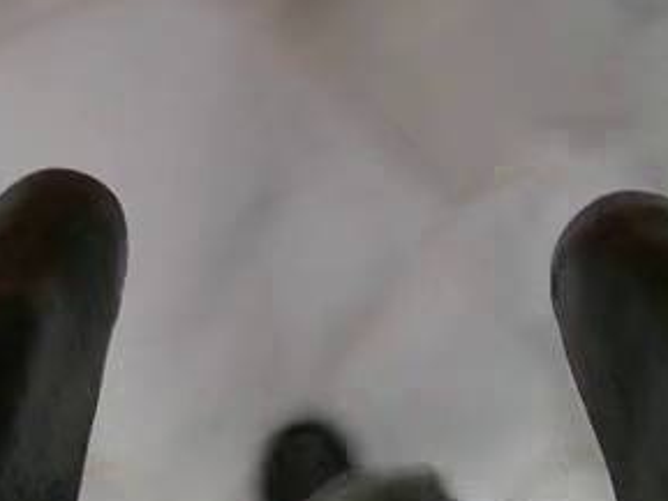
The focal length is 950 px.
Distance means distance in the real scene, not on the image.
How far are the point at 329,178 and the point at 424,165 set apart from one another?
0.221 feet

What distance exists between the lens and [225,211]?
0.64 metres

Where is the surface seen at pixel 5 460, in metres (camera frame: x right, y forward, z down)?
(-0.022, 0.062, 0.014)

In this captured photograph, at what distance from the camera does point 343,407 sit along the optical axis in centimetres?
64.5

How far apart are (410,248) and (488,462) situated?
0.16 meters

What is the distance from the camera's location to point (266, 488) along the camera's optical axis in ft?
2.07

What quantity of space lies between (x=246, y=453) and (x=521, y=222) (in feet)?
0.81

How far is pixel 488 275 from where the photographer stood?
658mm

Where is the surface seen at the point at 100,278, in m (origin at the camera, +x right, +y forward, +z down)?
(-0.025, 0.097, 0.003)

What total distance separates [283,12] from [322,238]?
163 millimetres

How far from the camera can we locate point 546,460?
657 mm

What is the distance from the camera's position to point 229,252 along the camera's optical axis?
25.21 inches

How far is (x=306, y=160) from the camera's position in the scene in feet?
2.13

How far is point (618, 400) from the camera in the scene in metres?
0.09

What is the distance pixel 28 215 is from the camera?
90 mm

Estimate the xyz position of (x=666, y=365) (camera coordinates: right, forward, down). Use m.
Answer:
(0.028, 0.081, 0.010)

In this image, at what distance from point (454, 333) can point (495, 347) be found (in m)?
0.03

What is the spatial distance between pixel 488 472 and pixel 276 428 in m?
0.15
